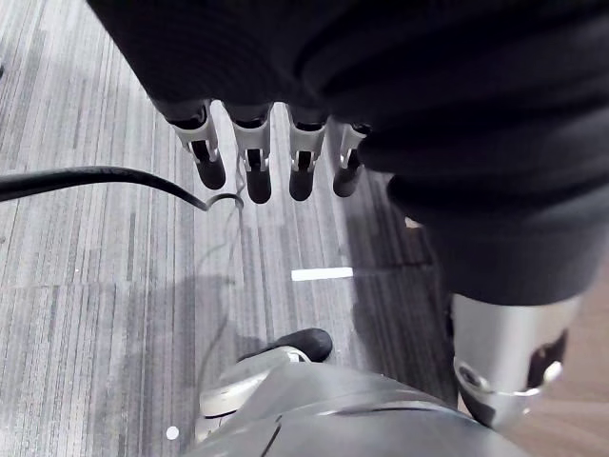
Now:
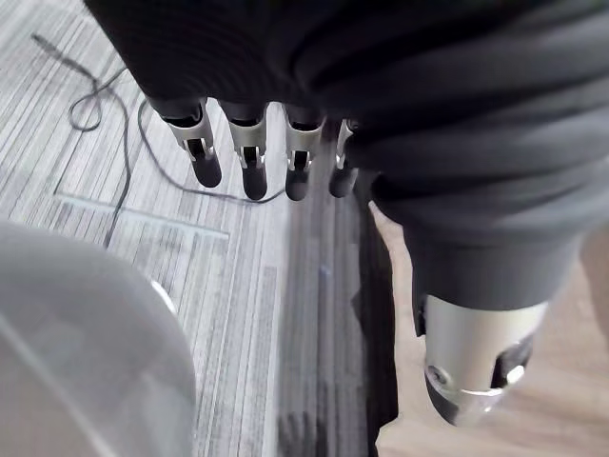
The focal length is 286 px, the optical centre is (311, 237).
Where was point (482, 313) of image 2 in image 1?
on the gripper
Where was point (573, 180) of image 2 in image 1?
on the gripper
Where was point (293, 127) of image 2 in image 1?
on the gripper
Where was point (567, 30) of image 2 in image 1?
on the gripper
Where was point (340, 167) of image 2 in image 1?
on the gripper
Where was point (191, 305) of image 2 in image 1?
hidden
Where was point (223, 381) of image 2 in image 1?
[297, 241]
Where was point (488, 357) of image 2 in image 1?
on the gripper
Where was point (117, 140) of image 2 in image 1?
hidden
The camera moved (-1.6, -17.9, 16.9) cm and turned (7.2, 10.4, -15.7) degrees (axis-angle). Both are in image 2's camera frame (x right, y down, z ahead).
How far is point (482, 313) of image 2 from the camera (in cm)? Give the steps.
In image 1: it moves with the camera, so can't triangulate
Depth ≈ 5.9 cm
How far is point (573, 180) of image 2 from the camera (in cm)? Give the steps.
In image 1: it moves with the camera, so can't triangulate
Depth ≈ 4.5 cm
